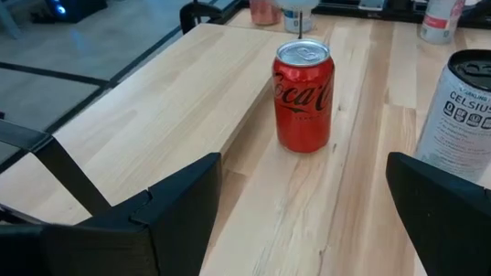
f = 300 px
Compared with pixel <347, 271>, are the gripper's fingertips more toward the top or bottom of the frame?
The gripper's fingertips are closer to the top edge than pixel <347, 271>.
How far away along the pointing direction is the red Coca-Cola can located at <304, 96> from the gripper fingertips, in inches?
About 7.8 inches along the axis.
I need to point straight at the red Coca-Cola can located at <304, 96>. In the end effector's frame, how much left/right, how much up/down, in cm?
Move 1.7 centimeters right and 3.1 centimeters down.
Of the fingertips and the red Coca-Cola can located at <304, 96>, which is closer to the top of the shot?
The red Coca-Cola can located at <304, 96> is closer to the top edge than the fingertips.
